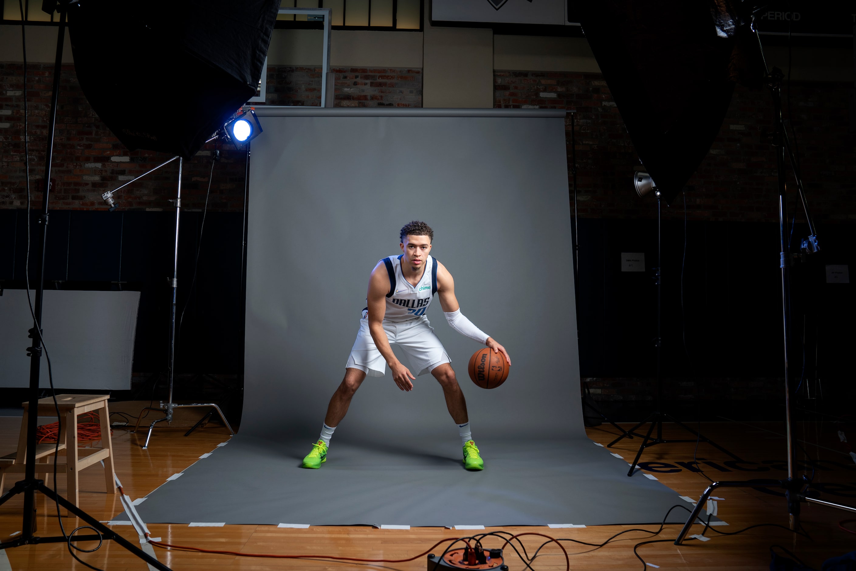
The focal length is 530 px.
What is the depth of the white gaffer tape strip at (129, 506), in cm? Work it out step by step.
Edge pixels: (114, 480), (149, 539)
Real span ≈ 29.1 cm
Span in the image = √((149 - 114)² + (539 - 480)²) = 69 px
Distance = focal length × real span / span in the image = 530 × 29.1 / 69 = 223.5 cm
